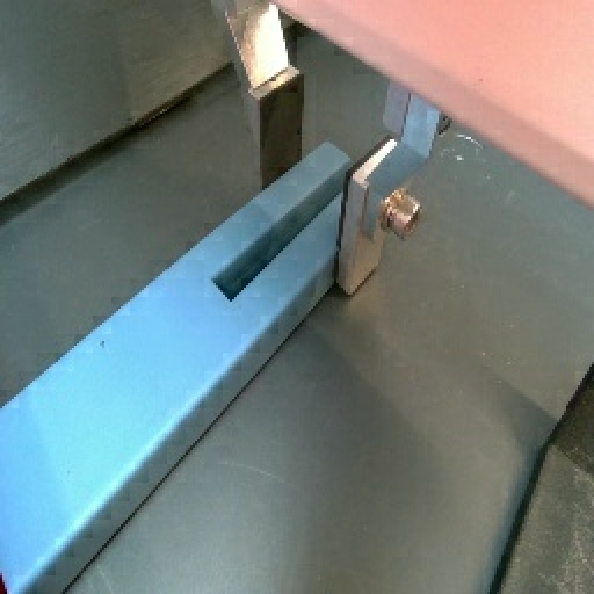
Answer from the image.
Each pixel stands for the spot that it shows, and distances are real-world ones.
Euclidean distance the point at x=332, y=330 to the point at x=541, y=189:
11.9cm
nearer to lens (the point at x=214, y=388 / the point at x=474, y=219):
the point at x=214, y=388
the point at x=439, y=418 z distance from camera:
11.5cm
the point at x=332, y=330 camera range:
13.2cm
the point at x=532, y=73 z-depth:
5.0cm
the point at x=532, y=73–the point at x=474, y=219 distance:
12.0cm
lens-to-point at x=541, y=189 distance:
16.9cm
